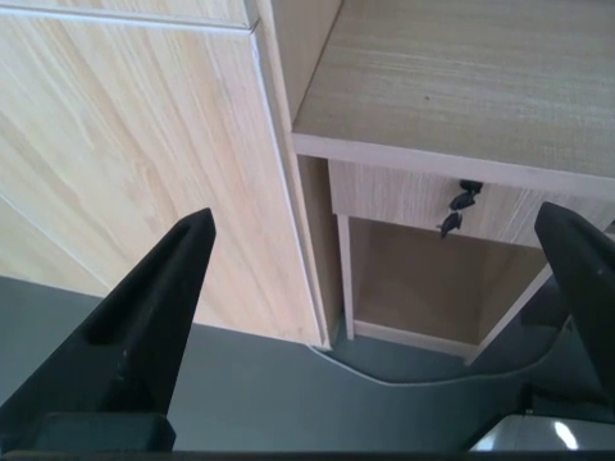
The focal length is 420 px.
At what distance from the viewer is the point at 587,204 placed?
389 mm

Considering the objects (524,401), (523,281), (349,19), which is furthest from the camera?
(524,401)

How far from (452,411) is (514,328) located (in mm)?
256

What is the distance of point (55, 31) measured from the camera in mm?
343

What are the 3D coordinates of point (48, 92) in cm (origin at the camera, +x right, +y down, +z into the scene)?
(-24.1, -12.8, 40.7)

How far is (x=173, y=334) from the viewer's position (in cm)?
10.2

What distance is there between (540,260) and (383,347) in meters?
0.52

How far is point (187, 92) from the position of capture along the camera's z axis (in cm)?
36.3

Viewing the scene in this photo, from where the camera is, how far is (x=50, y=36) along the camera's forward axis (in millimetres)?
348

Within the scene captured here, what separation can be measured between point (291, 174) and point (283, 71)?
0.12 meters

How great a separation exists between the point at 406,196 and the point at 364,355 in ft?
2.09

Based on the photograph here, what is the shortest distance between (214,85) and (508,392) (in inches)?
35.84

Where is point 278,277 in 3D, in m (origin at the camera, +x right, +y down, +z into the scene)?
(-0.044, 0.073, 0.657)

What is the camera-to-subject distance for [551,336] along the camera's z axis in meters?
0.97

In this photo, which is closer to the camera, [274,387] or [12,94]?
[12,94]

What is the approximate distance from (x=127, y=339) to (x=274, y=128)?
31.5cm

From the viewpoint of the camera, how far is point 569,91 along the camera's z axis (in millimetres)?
394

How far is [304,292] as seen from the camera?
692 millimetres

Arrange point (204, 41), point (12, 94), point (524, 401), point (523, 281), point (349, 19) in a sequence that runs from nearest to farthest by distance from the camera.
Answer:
point (204, 41) → point (12, 94) → point (349, 19) → point (523, 281) → point (524, 401)

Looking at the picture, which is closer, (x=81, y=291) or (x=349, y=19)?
(x=349, y=19)

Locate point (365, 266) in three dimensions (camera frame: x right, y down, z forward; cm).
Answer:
(13.2, 8.4, 94.6)

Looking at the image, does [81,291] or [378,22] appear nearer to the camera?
[378,22]

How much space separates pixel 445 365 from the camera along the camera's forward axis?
95.9 centimetres
